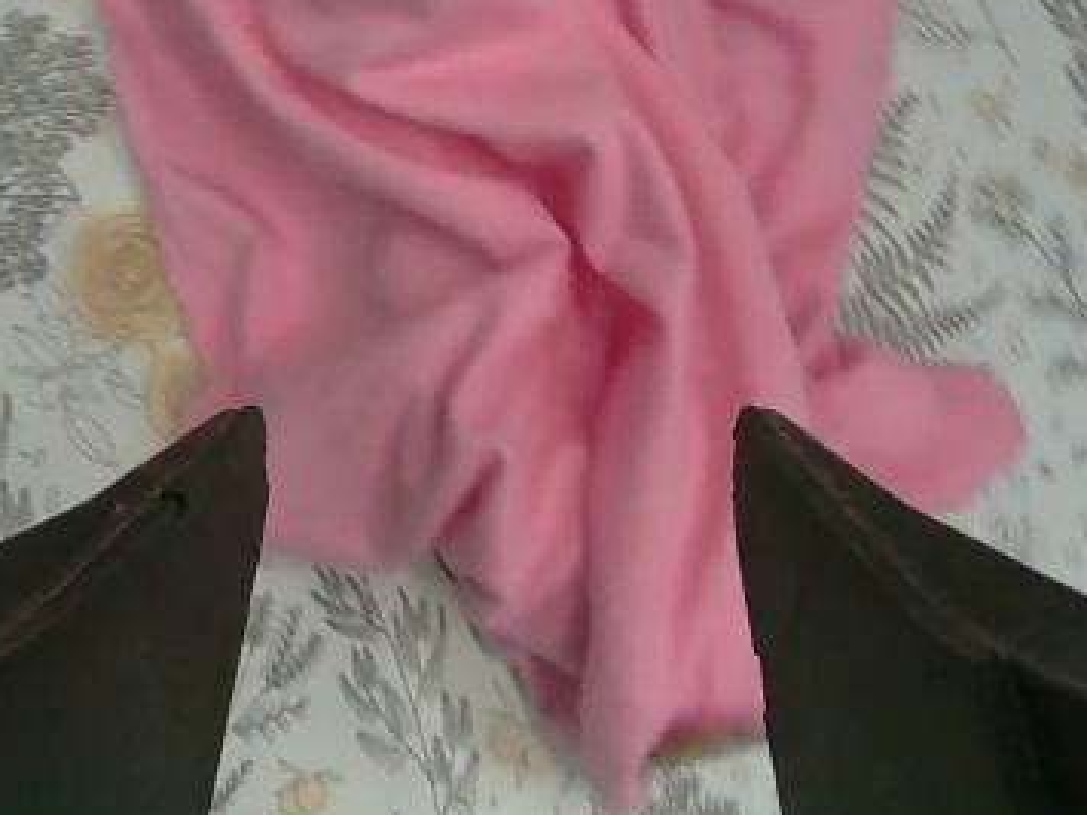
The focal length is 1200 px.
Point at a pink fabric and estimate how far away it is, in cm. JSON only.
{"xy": [502, 86], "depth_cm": 31.6}
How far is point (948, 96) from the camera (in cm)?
41.2
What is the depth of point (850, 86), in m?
0.360
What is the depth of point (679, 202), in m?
0.315
